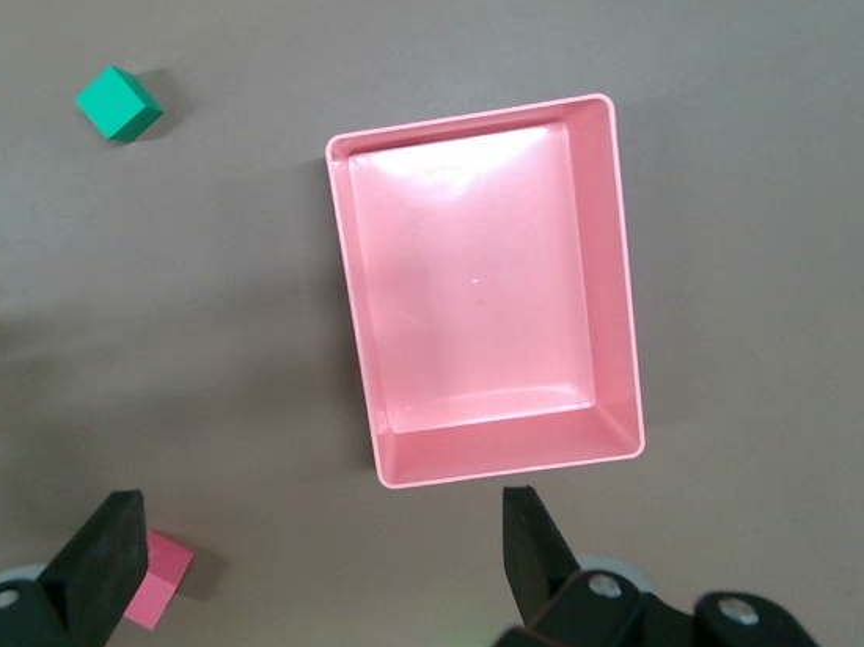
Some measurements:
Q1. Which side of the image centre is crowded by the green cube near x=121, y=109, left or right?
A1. Left

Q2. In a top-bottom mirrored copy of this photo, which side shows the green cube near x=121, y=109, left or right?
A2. Left

